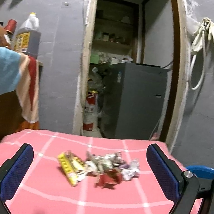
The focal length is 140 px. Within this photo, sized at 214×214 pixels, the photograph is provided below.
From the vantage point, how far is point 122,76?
114.6cm

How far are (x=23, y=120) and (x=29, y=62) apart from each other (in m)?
0.221

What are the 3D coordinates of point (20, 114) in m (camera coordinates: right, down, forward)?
(-0.306, 0.029, 0.410)

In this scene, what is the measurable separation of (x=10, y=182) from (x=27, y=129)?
1.252ft

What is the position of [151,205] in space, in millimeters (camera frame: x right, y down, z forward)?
(81, 162, 173)

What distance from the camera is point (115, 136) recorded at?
1.226 meters

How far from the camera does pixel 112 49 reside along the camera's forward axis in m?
1.932

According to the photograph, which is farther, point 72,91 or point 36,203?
point 72,91

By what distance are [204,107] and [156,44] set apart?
1040 millimetres

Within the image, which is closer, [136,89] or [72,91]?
[72,91]

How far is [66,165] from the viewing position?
0.222m

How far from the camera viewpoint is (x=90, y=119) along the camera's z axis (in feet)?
5.524

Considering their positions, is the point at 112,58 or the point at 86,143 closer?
the point at 86,143

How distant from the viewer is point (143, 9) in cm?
169.0

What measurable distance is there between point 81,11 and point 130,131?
1066 mm

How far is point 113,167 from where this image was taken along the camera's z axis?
0.247m

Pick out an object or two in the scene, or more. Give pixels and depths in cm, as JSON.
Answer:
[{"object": "yellow packet", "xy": [69, 167], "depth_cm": 22.1}, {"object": "open doorway", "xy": [129, 63], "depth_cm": 109.5}, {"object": "striped towel", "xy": [29, 87], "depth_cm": 45.8}, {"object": "grey cabinet", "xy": [140, 98], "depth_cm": 120.3}, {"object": "pink checked tablecloth", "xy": [79, 206], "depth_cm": 15.5}]

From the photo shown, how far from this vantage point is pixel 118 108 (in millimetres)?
1188
